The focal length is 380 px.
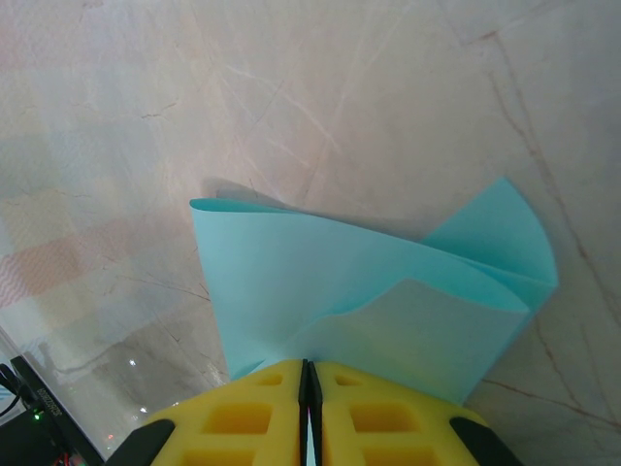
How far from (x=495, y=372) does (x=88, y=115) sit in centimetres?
13.0

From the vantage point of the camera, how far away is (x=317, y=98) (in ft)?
0.212

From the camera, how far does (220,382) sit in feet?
0.422

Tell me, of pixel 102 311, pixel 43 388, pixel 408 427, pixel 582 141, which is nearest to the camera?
pixel 582 141

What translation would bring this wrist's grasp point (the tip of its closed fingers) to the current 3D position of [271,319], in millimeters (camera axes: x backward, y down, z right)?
(-2, -14, -10)

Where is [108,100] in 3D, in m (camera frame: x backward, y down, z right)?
(-0.109, -0.038, -0.057)

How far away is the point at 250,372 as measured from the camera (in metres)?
0.110

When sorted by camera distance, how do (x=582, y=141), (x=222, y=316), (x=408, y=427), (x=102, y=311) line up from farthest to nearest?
(x=102, y=311)
(x=222, y=316)
(x=408, y=427)
(x=582, y=141)

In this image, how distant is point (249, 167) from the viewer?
0.081 meters

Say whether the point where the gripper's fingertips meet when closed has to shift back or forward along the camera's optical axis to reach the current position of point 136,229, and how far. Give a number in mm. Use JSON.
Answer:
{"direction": "forward", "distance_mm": 34}

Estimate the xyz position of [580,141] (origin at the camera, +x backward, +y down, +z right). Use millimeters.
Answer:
(-44, -11, 32)

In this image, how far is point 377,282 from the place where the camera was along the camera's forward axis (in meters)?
0.070

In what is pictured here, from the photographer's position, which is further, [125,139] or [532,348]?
[125,139]

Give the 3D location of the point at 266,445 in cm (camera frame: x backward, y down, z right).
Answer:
(-5.7, 3.1, -0.6)

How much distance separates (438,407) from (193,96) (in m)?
0.080

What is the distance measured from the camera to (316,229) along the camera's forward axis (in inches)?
2.94

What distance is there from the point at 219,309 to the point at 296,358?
0.027 meters

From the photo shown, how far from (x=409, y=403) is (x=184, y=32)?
0.280 ft

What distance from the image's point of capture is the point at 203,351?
128 mm

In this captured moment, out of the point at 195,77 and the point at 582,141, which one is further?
the point at 195,77

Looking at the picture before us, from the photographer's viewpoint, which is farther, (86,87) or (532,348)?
(86,87)

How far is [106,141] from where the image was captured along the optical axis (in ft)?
0.388

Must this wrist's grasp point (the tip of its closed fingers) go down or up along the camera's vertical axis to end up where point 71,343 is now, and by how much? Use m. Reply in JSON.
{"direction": "down", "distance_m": 0.036}

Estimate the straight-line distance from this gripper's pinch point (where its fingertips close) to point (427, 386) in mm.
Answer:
31

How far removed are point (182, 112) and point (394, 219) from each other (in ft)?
0.186

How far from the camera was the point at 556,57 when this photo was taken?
0.141 ft

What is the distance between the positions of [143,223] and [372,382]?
87 millimetres
